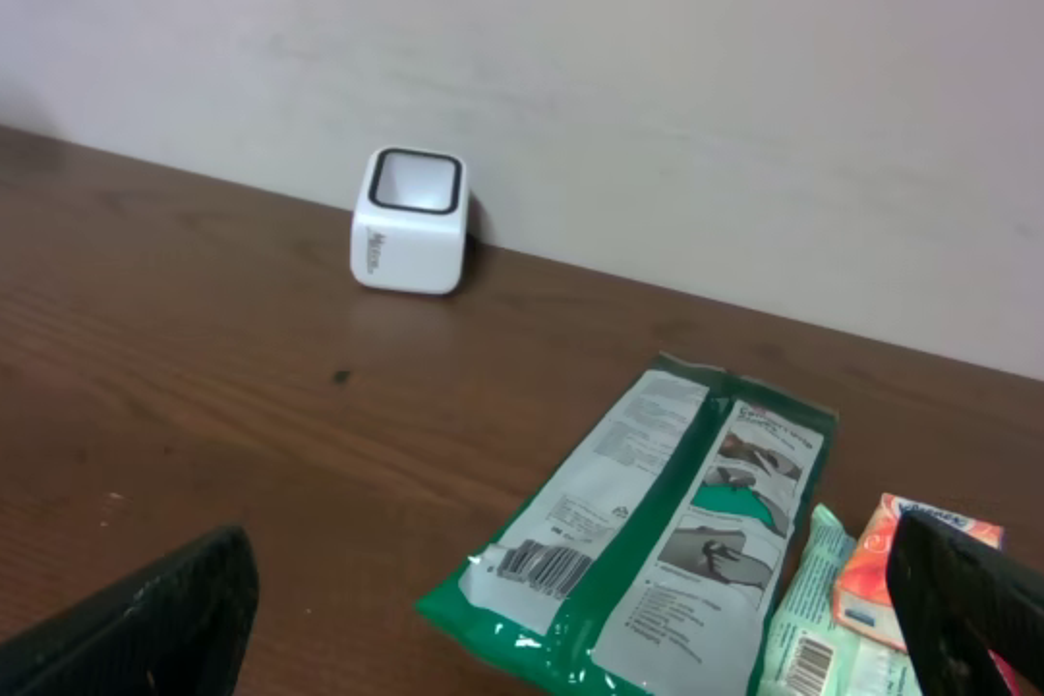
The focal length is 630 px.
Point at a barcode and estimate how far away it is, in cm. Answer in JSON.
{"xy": [542, 567], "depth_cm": 28.2}
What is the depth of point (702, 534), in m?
0.303
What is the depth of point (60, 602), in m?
0.247
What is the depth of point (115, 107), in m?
0.655
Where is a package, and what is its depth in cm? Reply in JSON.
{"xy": [608, 600], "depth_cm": 26.6}
